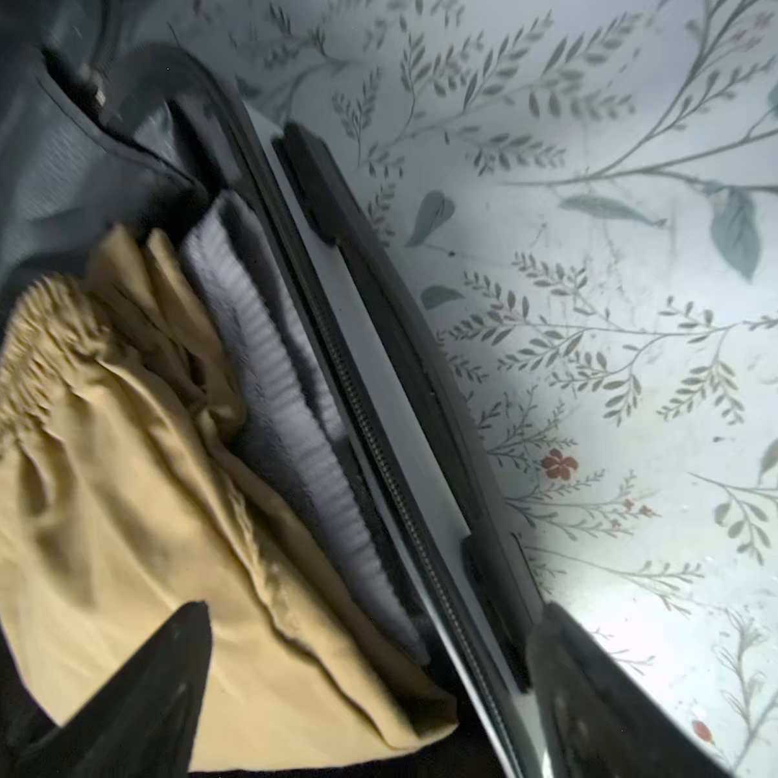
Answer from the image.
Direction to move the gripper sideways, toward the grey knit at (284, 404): left.
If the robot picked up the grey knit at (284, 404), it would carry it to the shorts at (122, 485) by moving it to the left in the frame.
